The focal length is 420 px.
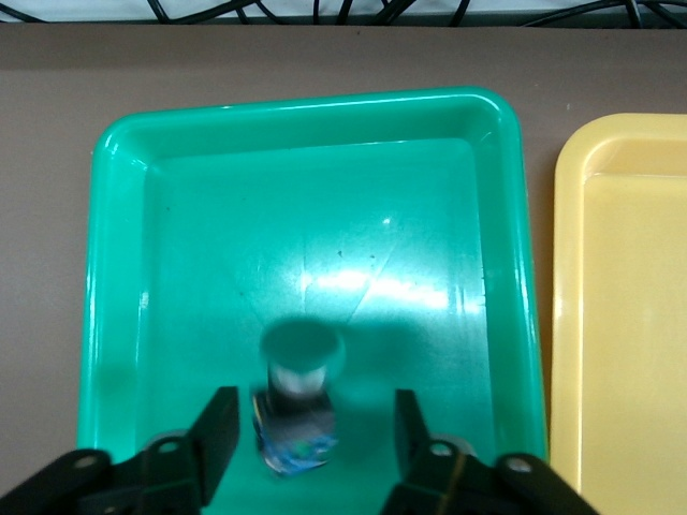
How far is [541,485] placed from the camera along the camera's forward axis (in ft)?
0.319

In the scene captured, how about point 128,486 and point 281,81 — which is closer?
point 128,486

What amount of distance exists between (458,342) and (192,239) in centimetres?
17.4

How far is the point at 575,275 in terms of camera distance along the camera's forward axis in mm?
213

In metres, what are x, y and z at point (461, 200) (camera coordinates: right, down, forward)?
(0.069, -0.036, 0.249)

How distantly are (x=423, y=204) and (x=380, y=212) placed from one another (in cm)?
2.6

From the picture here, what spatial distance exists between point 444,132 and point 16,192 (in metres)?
0.289

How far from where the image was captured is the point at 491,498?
3.99 inches

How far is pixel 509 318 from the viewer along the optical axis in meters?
0.227

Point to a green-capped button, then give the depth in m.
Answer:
(300, 403), 0.188 m

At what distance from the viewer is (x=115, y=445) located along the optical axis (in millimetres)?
238

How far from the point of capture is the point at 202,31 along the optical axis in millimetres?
285

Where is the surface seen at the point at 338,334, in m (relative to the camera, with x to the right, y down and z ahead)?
(-0.005, 0.044, 0.246)

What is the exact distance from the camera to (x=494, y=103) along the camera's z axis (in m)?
0.229

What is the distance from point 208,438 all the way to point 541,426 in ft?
0.541

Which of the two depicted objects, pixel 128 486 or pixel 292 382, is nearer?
pixel 128 486

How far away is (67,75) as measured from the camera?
11.44 inches

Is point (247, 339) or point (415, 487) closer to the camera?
point (415, 487)
